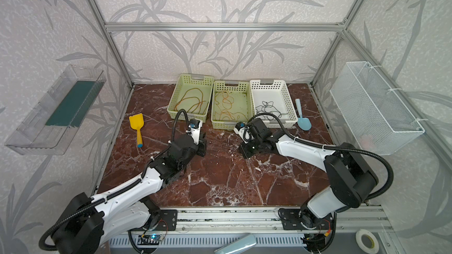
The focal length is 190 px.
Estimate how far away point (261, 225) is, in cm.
74.5
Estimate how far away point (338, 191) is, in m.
0.474
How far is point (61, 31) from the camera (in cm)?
72.4
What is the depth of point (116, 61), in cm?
109.4
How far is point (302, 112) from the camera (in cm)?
107.8
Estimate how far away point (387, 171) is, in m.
0.444
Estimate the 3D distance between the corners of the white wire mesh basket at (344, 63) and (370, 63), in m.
0.095
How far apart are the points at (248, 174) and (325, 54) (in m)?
0.810
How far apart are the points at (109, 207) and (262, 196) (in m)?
0.601
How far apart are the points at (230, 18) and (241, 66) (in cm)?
32.3
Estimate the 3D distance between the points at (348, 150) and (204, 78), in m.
0.843
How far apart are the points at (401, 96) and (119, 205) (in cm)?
94.6
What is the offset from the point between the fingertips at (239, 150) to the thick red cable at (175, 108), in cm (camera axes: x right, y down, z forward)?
-33.6, -19.0, 19.4
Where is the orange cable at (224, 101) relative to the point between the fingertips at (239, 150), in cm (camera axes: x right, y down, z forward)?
-5.5, -22.9, 23.9
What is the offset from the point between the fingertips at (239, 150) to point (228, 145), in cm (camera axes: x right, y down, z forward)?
-4.4, -0.7, 6.4
